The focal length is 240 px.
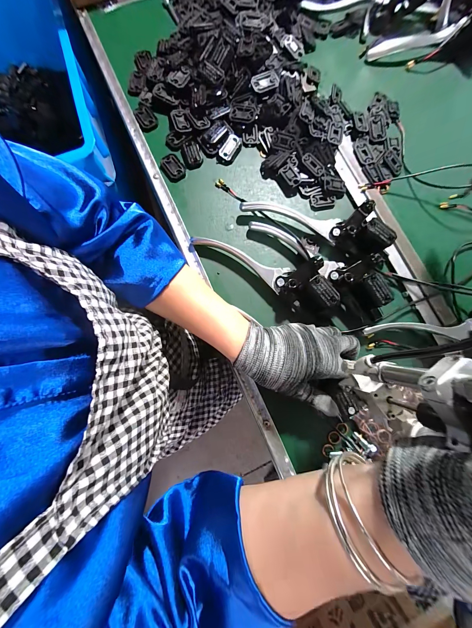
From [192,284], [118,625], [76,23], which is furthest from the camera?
[76,23]

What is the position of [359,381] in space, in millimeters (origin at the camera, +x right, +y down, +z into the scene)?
(106, 59, 205)

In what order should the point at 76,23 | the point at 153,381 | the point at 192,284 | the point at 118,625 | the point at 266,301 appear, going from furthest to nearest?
1. the point at 76,23
2. the point at 266,301
3. the point at 192,284
4. the point at 153,381
5. the point at 118,625

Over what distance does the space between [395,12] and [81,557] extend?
30.64 inches

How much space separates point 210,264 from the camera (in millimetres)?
339

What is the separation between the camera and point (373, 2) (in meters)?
0.40

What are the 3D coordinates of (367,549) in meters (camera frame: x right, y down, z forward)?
(0.064, 0.114, 0.115)

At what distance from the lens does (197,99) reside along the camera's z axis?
0.36 metres

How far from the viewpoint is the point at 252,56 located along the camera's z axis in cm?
36.3

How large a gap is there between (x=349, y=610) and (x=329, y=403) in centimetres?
19.0

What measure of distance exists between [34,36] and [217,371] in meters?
0.86

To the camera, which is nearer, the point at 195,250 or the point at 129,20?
the point at 195,250

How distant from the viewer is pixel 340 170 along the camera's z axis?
0.36 m

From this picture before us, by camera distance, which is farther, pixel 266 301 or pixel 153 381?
pixel 266 301

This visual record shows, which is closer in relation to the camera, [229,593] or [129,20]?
[229,593]

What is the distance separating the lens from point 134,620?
0.474 feet

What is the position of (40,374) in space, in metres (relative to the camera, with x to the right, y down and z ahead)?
(-0.125, 0.039, 0.151)

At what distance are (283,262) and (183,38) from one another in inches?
15.87

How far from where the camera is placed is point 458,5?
0.41 metres

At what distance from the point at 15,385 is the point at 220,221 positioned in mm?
299

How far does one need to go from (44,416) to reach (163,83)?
0.48 meters

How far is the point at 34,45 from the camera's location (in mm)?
563

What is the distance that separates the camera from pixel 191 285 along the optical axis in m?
0.27
